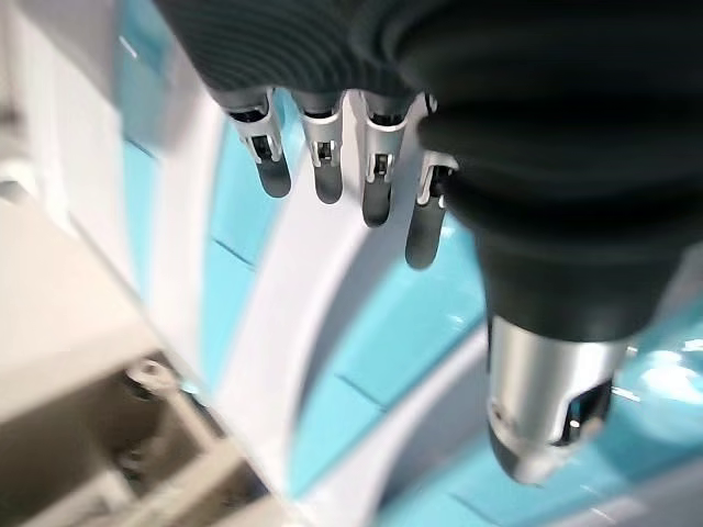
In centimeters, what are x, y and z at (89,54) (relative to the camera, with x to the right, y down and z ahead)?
(-17.6, -16.5, 23.2)

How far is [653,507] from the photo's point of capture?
0.347 feet

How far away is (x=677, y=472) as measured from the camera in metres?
0.10

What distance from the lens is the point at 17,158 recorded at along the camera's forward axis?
38.0 centimetres

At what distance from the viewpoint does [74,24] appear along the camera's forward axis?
0.23 meters

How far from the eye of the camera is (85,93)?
9.84 inches

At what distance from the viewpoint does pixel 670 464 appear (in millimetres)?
100

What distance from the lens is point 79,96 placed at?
0.26 m

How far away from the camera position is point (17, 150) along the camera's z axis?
37.2 centimetres

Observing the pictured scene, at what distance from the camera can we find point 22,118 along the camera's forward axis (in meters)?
0.34
